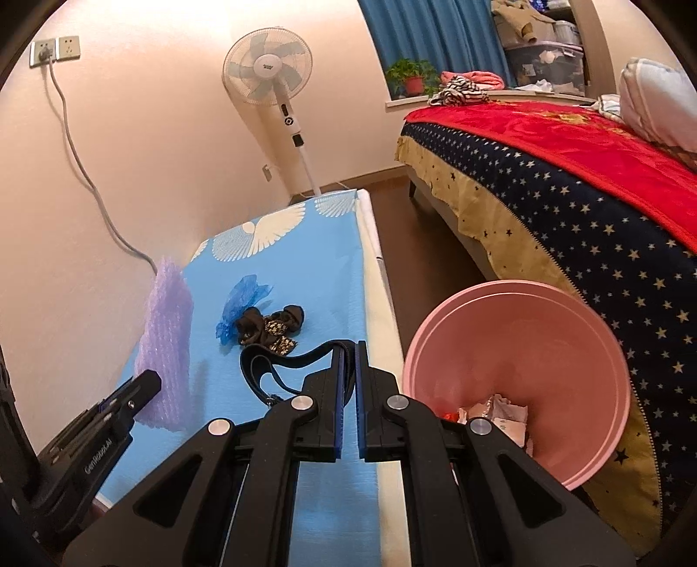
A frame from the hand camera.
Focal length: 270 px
A string stretched from point 256,438 to the mat at 304,271 would measure 359 mm.
Measured from the camera, the closer of point 541,213 and the black strap at 252,363 is the black strap at 252,363.
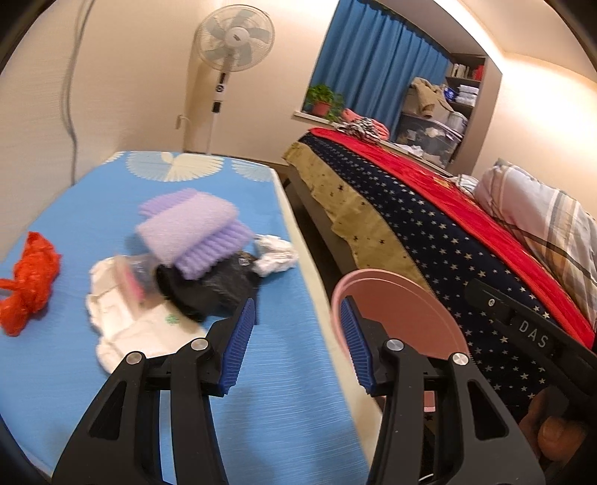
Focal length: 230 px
A string stretched from the black bag at 216,287 to the white tissue wad at 275,254 would measure 78 mm.
Measured from the camera, the closer of point 413,242 and point 452,155 is point 413,242.
